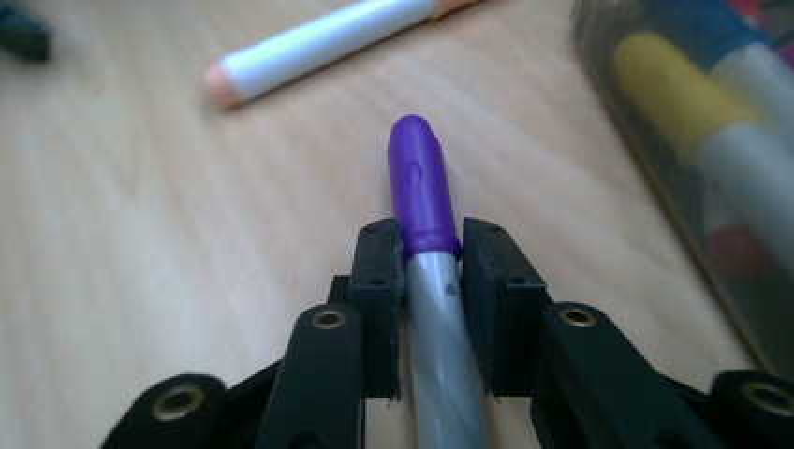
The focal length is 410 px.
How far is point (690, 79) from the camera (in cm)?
10.9
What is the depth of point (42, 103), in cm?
14.4
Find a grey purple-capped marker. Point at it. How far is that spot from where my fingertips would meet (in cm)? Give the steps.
Where the fingertips would meet: pixel (428, 248), depth ≈ 11.2 cm
Grey purple-capped marker: pixel (424, 191), depth ≈ 9.5 cm
Forward = object depth - fingertip depth = 9.5 - 11.2 = -1.7 cm
Right of the fingertips ≈ -0.2 cm
Down from the fingertips ≈ -1.4 cm
Distance = √(forward² + right² + down²) = √((-1.7)² + (-0.2)² + (-1.4)²) = 2.2 cm
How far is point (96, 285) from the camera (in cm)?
11.2
